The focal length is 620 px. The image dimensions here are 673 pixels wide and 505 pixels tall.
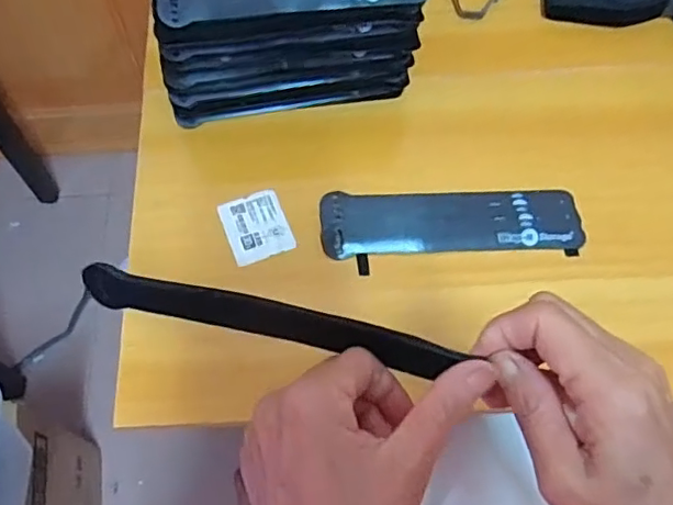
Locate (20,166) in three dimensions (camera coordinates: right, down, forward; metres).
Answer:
(-0.528, -0.144, 1.006)

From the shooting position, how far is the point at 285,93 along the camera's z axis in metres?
0.539

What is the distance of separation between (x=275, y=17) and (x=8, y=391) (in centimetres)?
73.2

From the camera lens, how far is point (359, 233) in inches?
19.52

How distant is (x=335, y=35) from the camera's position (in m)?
0.493

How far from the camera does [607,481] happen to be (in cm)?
23.6

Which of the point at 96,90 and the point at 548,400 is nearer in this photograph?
the point at 548,400

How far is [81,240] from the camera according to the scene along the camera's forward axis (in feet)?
3.732

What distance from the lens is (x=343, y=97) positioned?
1.798ft

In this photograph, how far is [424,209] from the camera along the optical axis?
1.678 ft

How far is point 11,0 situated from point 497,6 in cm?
64.1

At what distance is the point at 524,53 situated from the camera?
0.609m

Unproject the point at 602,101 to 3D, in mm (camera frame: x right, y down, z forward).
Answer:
(243, -139, 591)

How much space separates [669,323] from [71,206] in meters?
0.994

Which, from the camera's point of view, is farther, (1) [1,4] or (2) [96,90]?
(2) [96,90]

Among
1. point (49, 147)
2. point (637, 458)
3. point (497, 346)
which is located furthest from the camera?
point (49, 147)

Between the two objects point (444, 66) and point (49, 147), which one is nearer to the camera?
point (444, 66)

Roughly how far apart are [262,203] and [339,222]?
0.219ft

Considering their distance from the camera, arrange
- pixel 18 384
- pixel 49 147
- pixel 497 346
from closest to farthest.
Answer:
pixel 497 346 < pixel 18 384 < pixel 49 147

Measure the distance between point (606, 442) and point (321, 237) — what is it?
292 mm

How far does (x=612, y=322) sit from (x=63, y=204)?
964 mm

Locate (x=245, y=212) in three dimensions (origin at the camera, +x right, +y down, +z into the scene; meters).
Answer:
(-0.075, -0.033, 0.506)

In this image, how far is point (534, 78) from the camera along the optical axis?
0.597 meters
